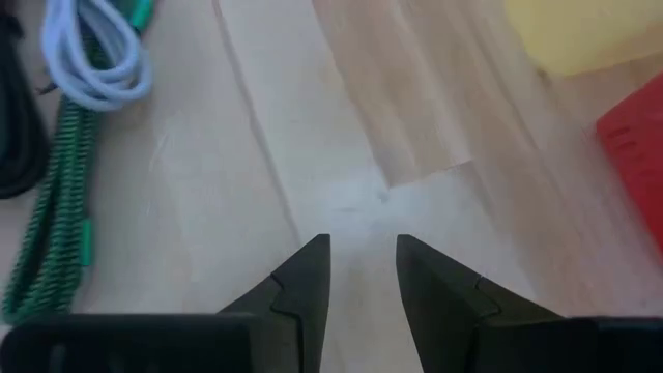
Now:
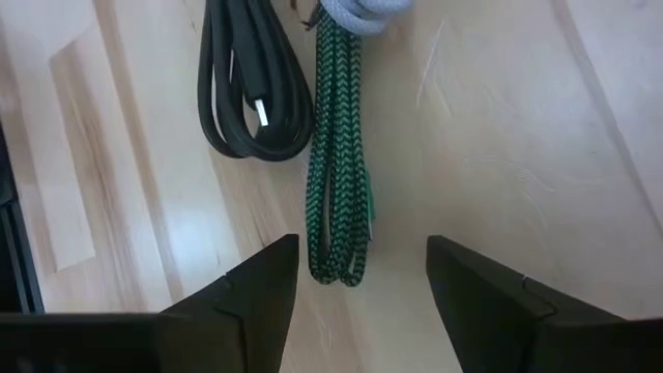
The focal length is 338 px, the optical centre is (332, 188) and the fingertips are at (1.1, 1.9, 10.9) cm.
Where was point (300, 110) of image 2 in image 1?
[31, 156]
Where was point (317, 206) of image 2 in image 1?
[32, 244]
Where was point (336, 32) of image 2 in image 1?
[76, 107]
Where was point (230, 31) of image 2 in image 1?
out of view
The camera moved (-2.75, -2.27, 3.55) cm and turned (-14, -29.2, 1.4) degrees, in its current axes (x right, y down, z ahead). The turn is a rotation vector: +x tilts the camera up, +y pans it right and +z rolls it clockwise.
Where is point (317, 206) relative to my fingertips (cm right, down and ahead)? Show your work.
Same point in image 1: (32, 244)
Lens distortion: small
Corrected for the turn = (32, 244) rotated by (14, 29.2, -1.4) degrees = (260, 160)
Shift in x = 260 - 317 = -57 px
Pixels from centre = 260 - 332 = -72 px
Depth = (focal length * move right - pixels from centre * move ahead) / shift = (338 * (-2.75) - (-72) * 3.55) / (-57) = (-929.5 - (-255.6)) / (-57) = -673.9 / (-57) = 11.8 cm
Right of the camera = (x - centre x) * depth / focal length = (317 - 332) * 11.8 / 338 = -0.5 cm
Down from the camera = (y - centre y) * depth / focal length = (206 - 188) * 11.8 / 338 = 0.6 cm
From the fingertips = (right, down, depth) - fingertips = (-0.5, 0.6, 11.8) - (1.1, 1.9, 10.9) = (-1.6, -1.3, 0.9) cm
Between the fingers? maybe
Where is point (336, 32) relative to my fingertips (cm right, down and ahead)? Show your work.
Same point in image 1: (76, 107)
Lens distortion: small
Corrected for the turn = (76, 107) rotated by (14, 29.2, -1.4) degrees = (273, 43)
Shift in x = 273 - 336 = -63 px
Pixels from centre = 273 - 332 = -59 px
Depth = (focal length * move right - pixels from centre * move ahead) / shift = (338 * (-2.75) - (-59) * 3.55) / (-63) = (-929.5 - (-209.45)) / (-63) = -720.05 / (-63) = 11.4 cm
Right of the camera = (x - centre x) * depth / focal length = (336 - 332) * 11.4 / 338 = 0.1 cm
Down from the camera = (y - centre y) * depth / focal length = (32 - 188) * 11.4 / 338 = -5.3 cm
From the fingertips = (right, down, depth) - fingertips = (0.1, -5.3, 11.4) - (1.1, 1.9, 10.9) = (-1.0, -7.2, 0.5) cm
Between the fingers? no
